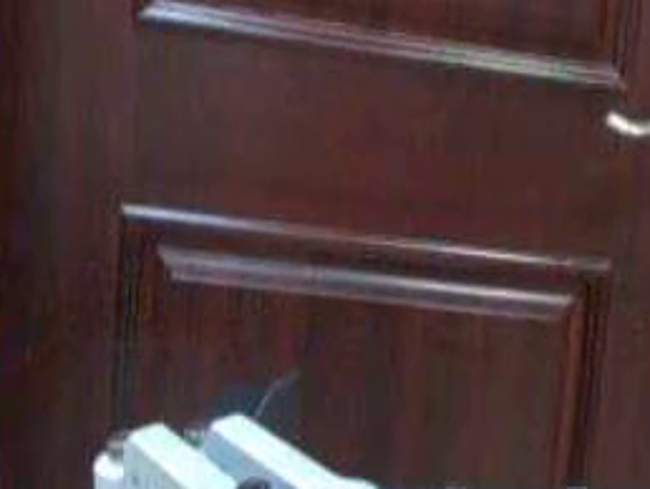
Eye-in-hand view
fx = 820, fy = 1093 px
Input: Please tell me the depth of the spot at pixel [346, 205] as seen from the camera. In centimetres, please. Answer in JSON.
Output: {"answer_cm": 79.0}
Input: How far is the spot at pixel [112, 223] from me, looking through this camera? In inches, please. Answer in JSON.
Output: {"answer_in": 31.8}
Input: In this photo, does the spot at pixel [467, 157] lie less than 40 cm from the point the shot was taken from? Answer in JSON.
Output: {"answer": false}
